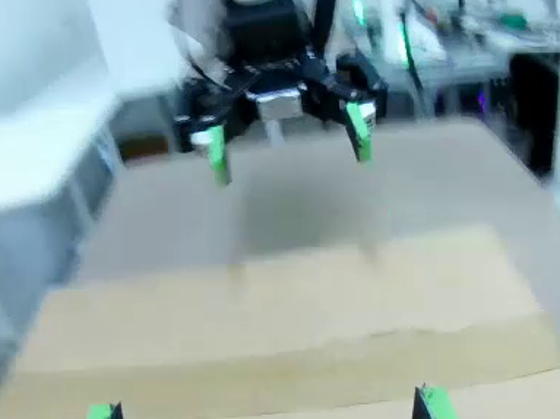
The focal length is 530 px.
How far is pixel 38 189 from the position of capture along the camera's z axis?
2.747ft

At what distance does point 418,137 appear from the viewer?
2.597 ft

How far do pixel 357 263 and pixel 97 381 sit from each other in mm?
193

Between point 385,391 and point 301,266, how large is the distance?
0.128 meters

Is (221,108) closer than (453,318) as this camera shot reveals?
No

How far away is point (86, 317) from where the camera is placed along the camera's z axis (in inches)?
14.05

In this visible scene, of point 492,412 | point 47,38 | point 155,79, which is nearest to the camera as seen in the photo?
point 492,412

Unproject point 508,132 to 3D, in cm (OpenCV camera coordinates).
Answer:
(82.8, -28.7, 180.1)

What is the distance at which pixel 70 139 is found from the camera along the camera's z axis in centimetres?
103.5

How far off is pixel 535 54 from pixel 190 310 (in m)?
1.841

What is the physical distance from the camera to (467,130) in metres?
0.796

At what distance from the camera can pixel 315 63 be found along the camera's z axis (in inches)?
15.30

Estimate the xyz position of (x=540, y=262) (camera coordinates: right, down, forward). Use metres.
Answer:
(0.268, 0.049, 0.500)

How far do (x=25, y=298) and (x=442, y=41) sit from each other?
1.831 m

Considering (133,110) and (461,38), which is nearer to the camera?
(461,38)

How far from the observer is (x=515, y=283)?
31.3 cm

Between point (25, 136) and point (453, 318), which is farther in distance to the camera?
point (25, 136)

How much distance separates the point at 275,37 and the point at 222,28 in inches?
1.51

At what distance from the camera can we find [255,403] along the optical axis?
0.901 ft

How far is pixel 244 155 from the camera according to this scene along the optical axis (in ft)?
2.679

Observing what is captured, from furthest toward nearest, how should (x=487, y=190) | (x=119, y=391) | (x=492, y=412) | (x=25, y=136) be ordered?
(x=25, y=136) → (x=487, y=190) → (x=119, y=391) → (x=492, y=412)

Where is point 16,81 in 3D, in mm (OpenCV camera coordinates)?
(-1129, -581, 2076)

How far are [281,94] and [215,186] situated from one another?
0.389 metres
